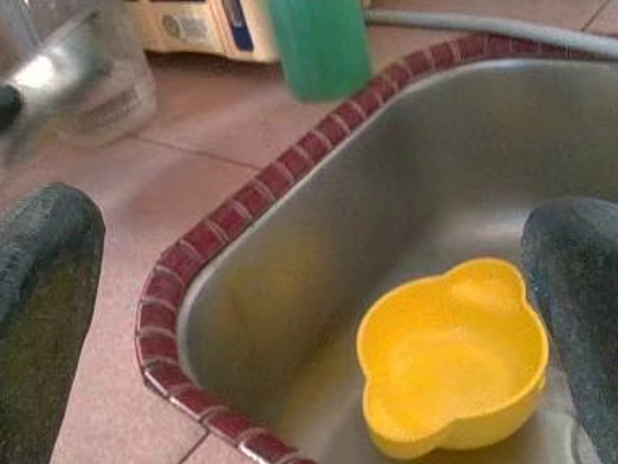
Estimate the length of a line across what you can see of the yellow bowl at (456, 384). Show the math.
Real size ≈ 10.9 cm
Endpoints: (438, 275), (468, 449)
Size in the image = √((468 − 438)² + (449 − 275)²) = 177 px
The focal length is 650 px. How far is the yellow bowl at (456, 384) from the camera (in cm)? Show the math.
Depth = focal length × real size ÷ size in the image = 650 × 10.9 ÷ 177 = 40.0 cm
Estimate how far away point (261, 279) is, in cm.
36.9
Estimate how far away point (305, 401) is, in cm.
39.8
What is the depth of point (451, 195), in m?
0.48
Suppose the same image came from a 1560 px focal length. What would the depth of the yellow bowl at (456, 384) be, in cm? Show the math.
Depth = focal length × real size ÷ size in the image = 1560 × 10.9 ÷ 177 = 96.1 cm
